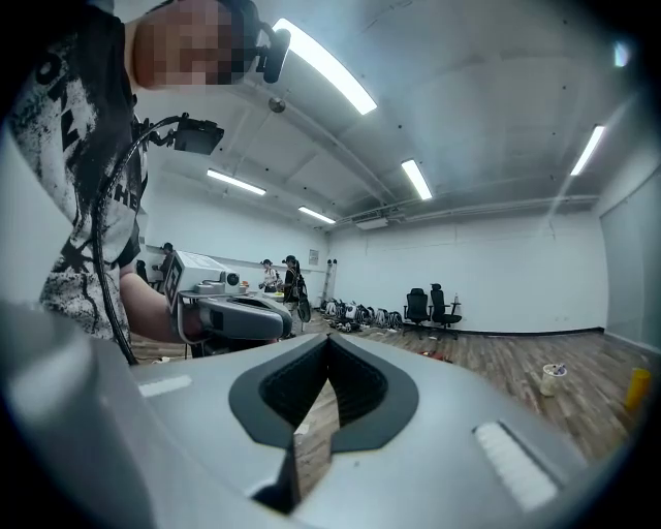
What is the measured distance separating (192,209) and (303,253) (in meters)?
3.638

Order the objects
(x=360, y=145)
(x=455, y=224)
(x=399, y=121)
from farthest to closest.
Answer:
(x=455, y=224), (x=360, y=145), (x=399, y=121)

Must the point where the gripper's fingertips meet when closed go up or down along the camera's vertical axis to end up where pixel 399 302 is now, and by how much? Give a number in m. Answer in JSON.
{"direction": "down", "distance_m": 1.133}

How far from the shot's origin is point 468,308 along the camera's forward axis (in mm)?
2865

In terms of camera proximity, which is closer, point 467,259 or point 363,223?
point 467,259

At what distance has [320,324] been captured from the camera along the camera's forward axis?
3790 millimetres

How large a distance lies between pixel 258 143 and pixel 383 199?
10.948ft

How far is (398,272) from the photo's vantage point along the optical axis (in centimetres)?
429.8

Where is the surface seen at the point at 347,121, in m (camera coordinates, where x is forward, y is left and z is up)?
(2.082, -0.290, 2.304)

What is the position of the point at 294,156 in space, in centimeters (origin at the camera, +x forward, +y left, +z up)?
(286.6, 73.2, 215.7)

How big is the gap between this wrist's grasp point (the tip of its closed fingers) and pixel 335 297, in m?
5.838

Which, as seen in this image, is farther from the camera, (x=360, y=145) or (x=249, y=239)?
(x=249, y=239)

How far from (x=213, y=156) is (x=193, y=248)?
219.6 cm

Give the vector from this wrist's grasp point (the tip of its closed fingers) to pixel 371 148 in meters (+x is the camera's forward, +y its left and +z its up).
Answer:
(2.506, -0.809, 2.233)

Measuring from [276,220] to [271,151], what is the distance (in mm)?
2346

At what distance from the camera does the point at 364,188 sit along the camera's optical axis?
3.875m

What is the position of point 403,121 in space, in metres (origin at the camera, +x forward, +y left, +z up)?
(1.948, -1.220, 2.314)

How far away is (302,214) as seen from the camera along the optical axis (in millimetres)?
5092

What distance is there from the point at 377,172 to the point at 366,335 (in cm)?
370.6

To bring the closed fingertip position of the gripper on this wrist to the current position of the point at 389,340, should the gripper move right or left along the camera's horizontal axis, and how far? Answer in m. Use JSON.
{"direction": "right", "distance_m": 1.224}

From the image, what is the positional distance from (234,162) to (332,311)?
16.081 ft

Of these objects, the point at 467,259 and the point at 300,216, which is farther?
the point at 300,216

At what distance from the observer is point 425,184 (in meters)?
2.364

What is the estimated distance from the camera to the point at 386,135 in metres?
2.291

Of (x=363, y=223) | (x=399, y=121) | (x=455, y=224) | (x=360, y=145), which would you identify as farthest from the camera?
(x=363, y=223)

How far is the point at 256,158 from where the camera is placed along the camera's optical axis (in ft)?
9.248

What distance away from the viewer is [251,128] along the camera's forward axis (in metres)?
2.090
